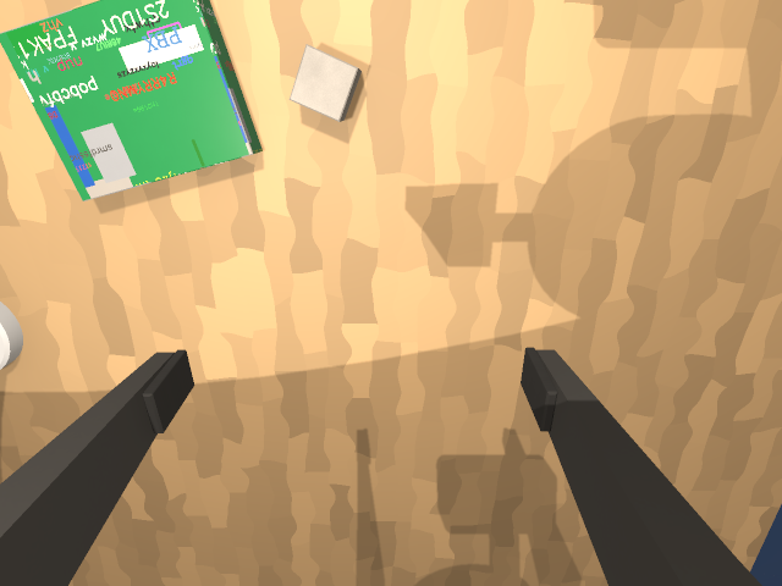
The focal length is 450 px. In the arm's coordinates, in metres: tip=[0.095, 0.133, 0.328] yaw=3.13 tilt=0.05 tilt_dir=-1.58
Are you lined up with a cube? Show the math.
Cube: at (325, 83)
Spot straight below the gripper: (382, 183)
Offset right in the image ≈ -0.039 m
Offset up in the image ≈ 0.077 m
Image right, in the arm's axes = (cos(yaw), sin(yaw)) = (cos(3.13), sin(3.13)) = (-1.000, 0.012)
Image up, in the arm's axes = (-sin(yaw), cos(yaw)) = (-0.012, -1.000)
Move = offset right × image right + offset up × image up = -0.039 × (-1.000, 0.012) + 0.077 × (-0.012, -1.000) = (0.038, -0.077) m
Target = tip + move = (0.095, 0.133) + (0.038, -0.077) = (0.133, 0.056) m
Length of the move = √(0.038² + (-0.077)²) = 0.086 m
Lined up (within 0.02 m)? 0.086 ≥ 0.02, so no
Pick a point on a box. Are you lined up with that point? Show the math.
Box: at (133, 90)
Spot straight below the gripper: (382, 183)
Offset right in the image ≈ -0.183 m
Offset up in the image ≈ 0.073 m
Image right, in the arm's axes = (cos(yaw), sin(yaw)) = (cos(3.13), sin(3.13)) = (-1.000, 0.012)
Image up, in the arm's axes = (-sin(yaw), cos(yaw)) = (-0.012, -1.000)
Move = offset right × image right + offset up × image up = -0.183 × (-1.000, 0.012) + 0.073 × (-0.012, -1.000) = (0.182, -0.075) m
Target = tip + move = (0.095, 0.133) + (0.182, -0.075) = (0.277, 0.058) m
Length of the move = √(0.182² + (-0.075)²) = 0.197 m
Lined up (within 0.02 m)? 0.197 ≥ 0.02, so no
